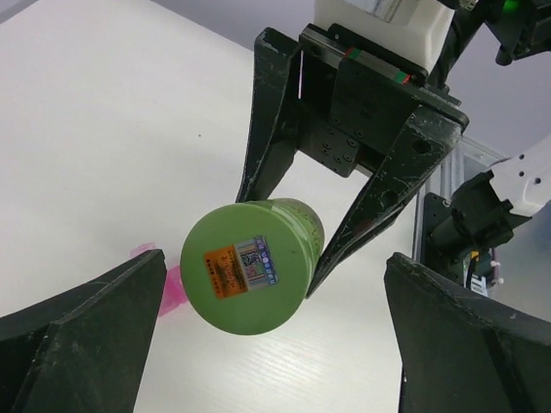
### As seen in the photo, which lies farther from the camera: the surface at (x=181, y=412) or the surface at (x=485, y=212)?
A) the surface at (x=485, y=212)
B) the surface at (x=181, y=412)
A) the surface at (x=485, y=212)

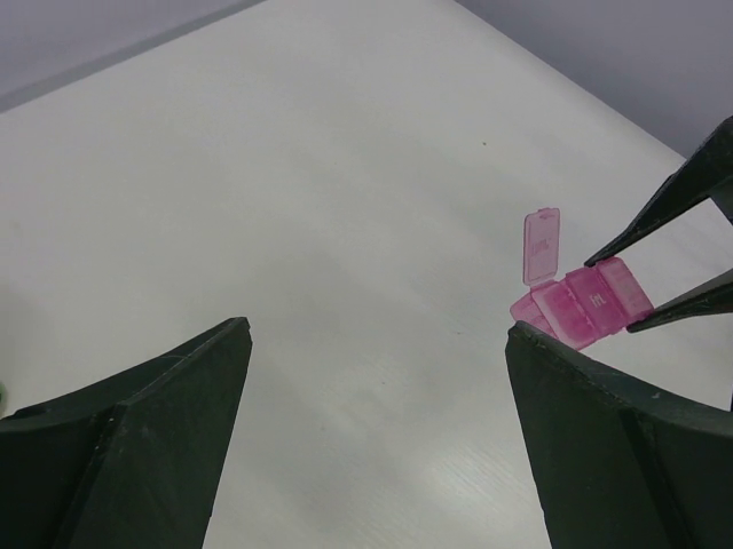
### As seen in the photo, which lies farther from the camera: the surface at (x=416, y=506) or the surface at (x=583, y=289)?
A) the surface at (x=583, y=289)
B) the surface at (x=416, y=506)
B) the surface at (x=416, y=506)

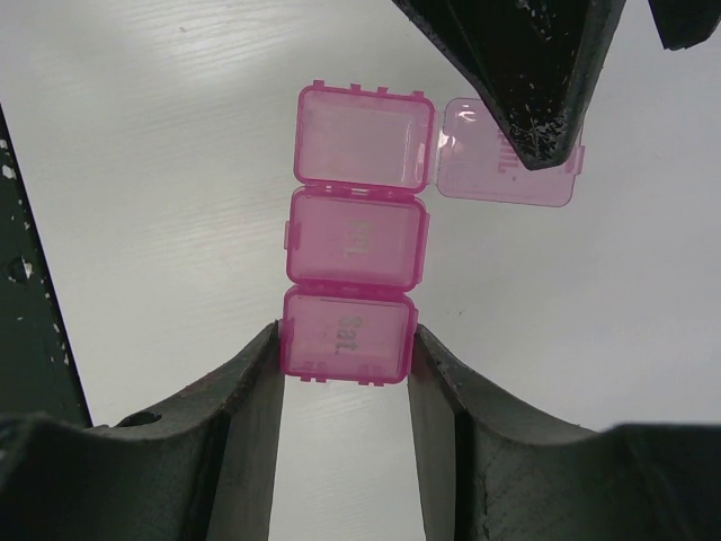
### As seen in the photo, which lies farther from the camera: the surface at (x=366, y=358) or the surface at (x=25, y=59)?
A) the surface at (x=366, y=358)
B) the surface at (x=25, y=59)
B) the surface at (x=25, y=59)

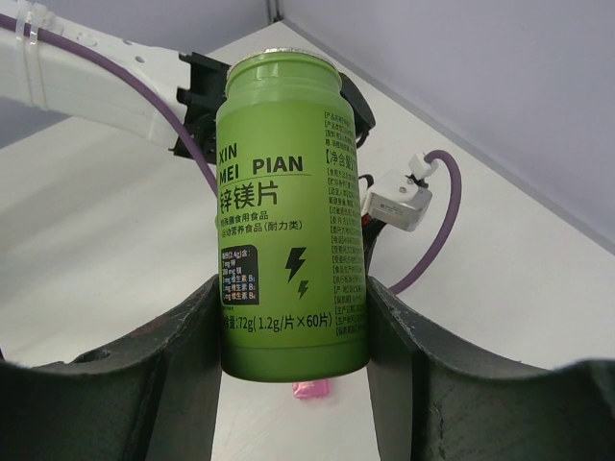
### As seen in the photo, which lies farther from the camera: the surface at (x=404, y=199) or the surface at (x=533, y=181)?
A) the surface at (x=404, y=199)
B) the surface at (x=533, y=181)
B) the surface at (x=533, y=181)

